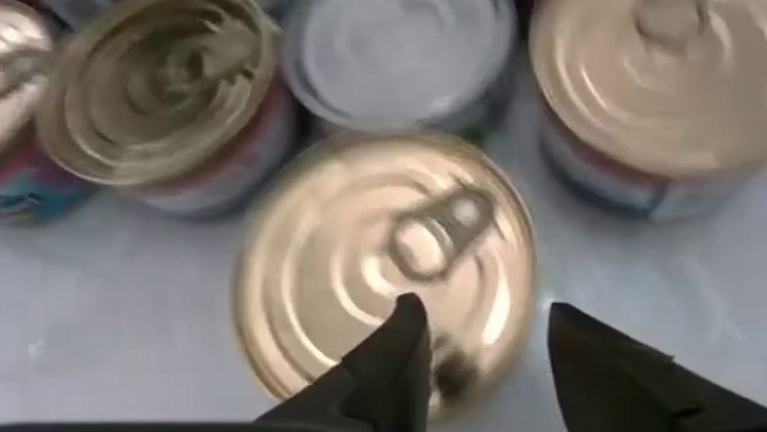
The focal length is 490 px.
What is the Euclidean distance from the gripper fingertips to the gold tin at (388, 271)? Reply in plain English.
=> roughly 3.7 centimeters
